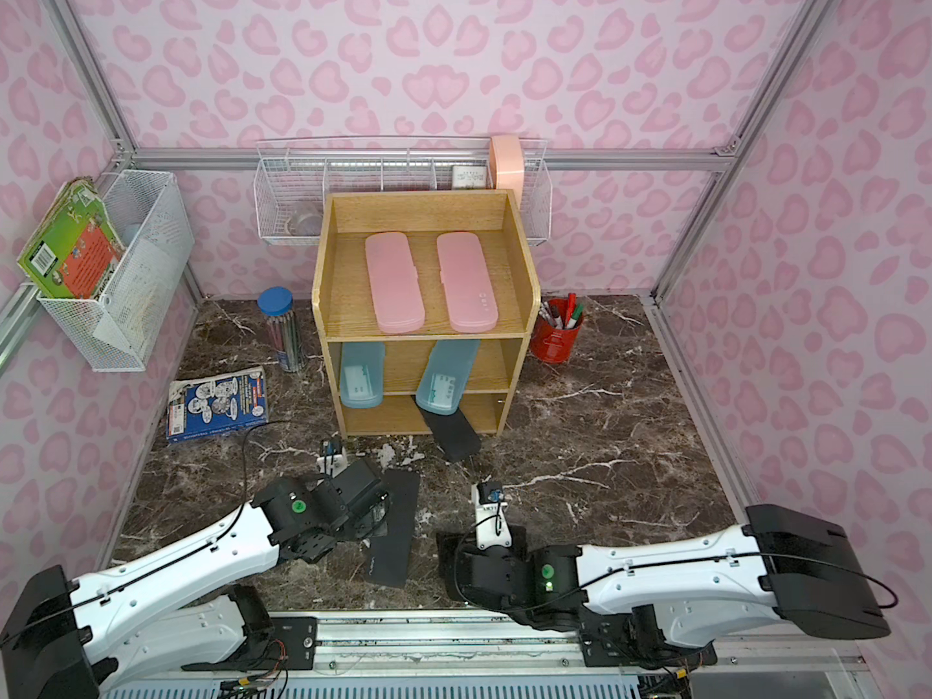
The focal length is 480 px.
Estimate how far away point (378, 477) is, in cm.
59.5
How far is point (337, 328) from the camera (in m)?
0.748
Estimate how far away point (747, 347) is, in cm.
98.4
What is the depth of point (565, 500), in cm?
89.7
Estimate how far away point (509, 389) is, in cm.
85.4
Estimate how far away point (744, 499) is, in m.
0.925
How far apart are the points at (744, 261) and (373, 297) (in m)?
0.782
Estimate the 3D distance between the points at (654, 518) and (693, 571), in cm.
45.0
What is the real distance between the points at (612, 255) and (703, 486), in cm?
55.8
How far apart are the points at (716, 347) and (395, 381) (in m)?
0.748
